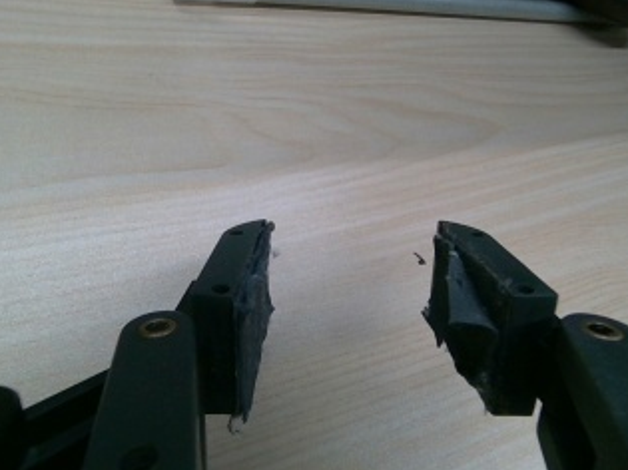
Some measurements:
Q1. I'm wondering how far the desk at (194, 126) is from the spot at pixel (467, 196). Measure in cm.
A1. approximately 10.6 centimetres

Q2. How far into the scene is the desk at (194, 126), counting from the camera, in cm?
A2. approximately 14.8 centimetres

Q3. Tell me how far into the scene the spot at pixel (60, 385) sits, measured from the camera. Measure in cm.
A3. approximately 9.7 centimetres

